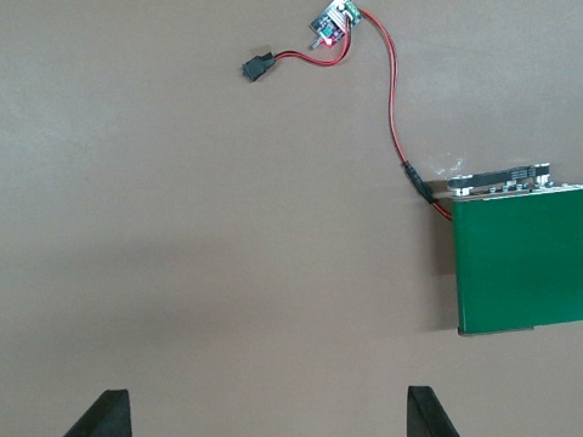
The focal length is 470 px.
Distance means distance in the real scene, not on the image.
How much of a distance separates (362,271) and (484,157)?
0.655ft

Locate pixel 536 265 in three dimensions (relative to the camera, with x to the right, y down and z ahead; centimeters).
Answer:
(26.5, 5.1, 50.1)

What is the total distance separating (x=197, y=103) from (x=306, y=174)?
0.152m

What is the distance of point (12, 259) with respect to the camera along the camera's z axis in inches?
23.04

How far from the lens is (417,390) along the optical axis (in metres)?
0.150

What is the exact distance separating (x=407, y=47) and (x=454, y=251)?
0.239 metres

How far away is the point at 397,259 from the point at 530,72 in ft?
0.877

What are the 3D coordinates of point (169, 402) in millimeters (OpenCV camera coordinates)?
(-158, 239, 611)

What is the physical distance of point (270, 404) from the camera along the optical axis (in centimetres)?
60.9

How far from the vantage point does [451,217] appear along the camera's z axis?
1.844 feet

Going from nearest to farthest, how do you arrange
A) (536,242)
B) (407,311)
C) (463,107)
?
(536,242) → (463,107) → (407,311)

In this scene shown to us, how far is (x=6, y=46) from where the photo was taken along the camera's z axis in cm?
54.6

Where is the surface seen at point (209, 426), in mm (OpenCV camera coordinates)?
(-107, 273, 616)

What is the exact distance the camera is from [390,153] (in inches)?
21.92

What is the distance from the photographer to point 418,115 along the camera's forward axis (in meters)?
0.550

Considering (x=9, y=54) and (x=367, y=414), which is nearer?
(x=9, y=54)

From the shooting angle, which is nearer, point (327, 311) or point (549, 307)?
point (549, 307)

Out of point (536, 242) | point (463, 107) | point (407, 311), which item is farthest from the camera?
point (407, 311)

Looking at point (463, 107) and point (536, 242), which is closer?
point (536, 242)

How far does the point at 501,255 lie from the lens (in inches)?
19.78

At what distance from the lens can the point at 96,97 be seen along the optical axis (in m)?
0.553

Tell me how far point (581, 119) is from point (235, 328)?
48.9 centimetres

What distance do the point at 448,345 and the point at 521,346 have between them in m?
0.094
